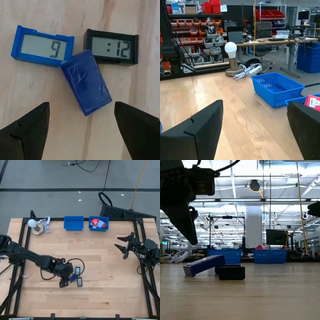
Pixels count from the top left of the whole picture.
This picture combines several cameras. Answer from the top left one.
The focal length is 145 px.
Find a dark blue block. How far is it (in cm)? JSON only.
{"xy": [85, 88], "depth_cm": 15.3}
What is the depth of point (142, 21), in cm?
18.8
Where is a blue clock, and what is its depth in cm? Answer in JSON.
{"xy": [43, 46], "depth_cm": 15.8}
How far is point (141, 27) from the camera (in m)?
0.188
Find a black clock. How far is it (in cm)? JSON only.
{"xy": [111, 46], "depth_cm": 17.1}
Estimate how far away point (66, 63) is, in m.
0.150
